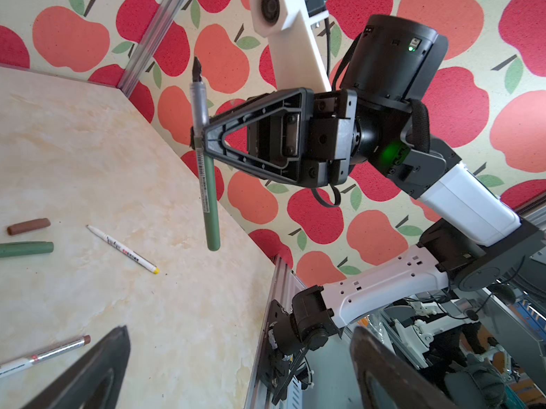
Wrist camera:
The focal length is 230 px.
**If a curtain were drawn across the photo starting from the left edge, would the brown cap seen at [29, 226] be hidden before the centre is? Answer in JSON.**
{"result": "yes"}

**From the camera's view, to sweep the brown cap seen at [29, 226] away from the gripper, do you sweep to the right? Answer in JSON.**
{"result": "no"}

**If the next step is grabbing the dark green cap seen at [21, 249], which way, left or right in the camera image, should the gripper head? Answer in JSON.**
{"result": "left"}

